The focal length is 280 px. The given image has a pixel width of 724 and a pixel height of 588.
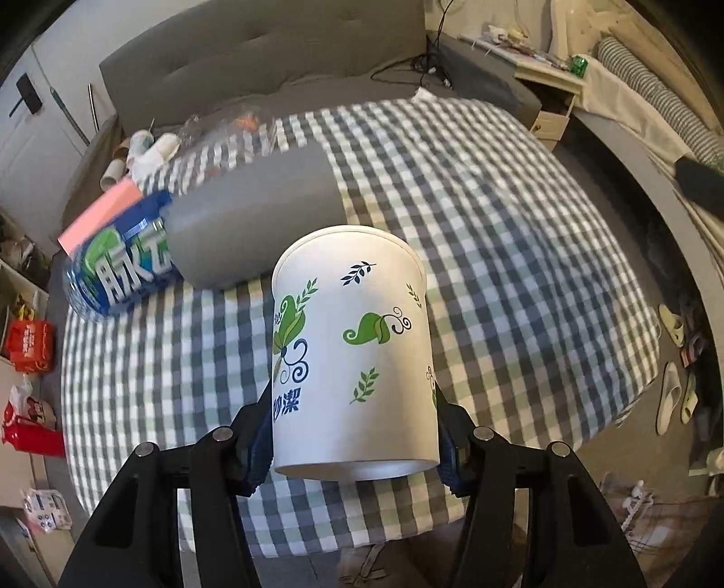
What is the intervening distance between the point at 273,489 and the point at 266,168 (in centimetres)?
18.0

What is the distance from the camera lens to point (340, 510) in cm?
12.6

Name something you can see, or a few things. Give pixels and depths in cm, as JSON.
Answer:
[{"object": "white paper cup", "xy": [353, 353], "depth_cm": 7.9}, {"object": "blue-labelled bottle", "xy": [122, 262], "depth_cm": 13.8}, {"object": "checked tablecloth", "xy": [498, 253], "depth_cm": 18.0}, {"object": "grey cup", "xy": [258, 221], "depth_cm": 13.4}]

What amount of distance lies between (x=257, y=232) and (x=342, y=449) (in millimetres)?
116

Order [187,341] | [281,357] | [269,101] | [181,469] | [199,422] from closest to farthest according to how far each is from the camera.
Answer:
[181,469]
[281,357]
[199,422]
[187,341]
[269,101]

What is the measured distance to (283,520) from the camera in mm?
123

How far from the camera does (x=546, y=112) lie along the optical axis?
2.436 ft

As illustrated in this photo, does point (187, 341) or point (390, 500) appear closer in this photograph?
point (390, 500)

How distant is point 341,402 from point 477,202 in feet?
0.654

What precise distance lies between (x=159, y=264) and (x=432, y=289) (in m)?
0.182

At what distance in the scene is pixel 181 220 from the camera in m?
0.128

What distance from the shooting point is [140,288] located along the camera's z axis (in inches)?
6.16

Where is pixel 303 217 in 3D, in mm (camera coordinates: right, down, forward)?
(-25, -48, 138)

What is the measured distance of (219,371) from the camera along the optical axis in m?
0.161

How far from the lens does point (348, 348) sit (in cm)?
8.0

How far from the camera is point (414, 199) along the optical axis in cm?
20.4

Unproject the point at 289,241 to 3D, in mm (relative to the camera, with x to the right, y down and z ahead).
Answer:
(-34, -38, 147)

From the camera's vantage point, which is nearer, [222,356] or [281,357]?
[281,357]
